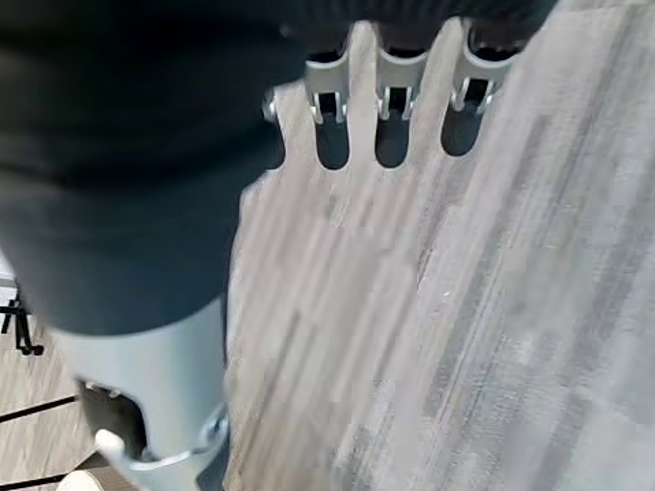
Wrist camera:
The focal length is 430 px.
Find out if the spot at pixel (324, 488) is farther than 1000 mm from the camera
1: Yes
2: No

2

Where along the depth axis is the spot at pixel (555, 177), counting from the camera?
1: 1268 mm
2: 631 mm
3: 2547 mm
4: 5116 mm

2

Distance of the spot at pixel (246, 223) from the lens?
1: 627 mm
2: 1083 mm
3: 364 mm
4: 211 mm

2

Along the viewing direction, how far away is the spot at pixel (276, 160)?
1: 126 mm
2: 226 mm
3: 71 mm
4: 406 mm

3

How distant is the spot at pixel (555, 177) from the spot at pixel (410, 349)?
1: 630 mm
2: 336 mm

2

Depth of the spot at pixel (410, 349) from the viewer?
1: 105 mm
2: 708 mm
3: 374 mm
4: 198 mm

2

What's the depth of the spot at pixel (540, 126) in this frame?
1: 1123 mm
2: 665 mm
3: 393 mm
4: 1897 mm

2

